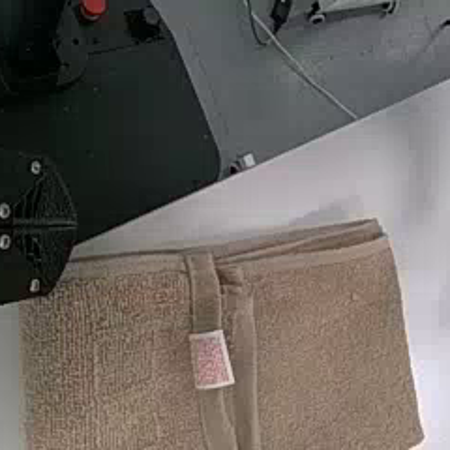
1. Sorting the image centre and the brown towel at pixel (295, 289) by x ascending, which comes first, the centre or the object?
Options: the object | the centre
the centre
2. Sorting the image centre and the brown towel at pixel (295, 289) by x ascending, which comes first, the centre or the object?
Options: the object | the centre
the centre
